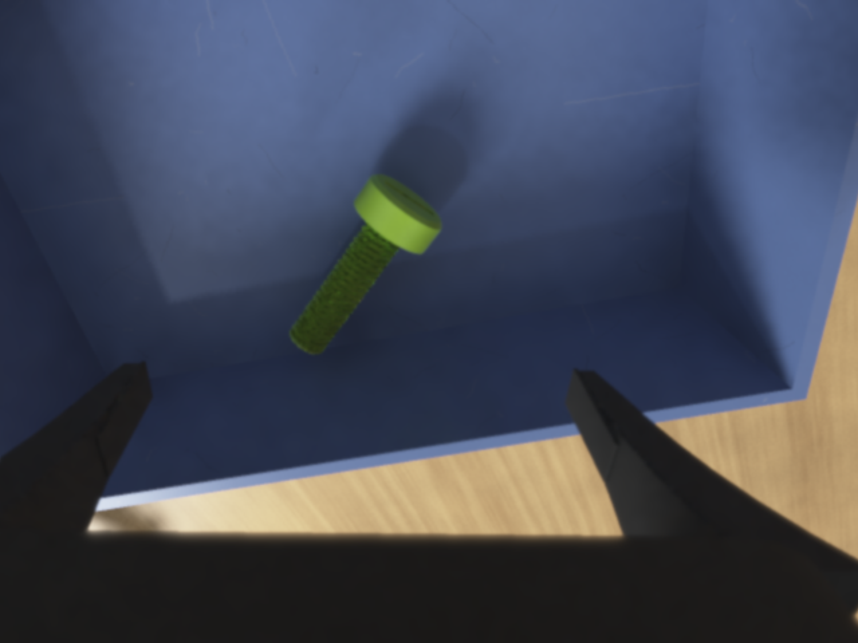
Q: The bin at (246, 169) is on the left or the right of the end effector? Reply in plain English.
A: Aligning the TCP with the bin at (246, 169) requires a shift to the left.
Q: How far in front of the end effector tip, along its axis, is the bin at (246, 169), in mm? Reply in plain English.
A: The approach-axis offset between the TCP and the bin at (246, 169) is 61 mm.
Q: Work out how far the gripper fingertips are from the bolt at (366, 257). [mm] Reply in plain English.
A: The separation between the fingertips and the bolt at (366, 257) measures 46 mm.
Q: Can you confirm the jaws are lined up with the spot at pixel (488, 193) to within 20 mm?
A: No.
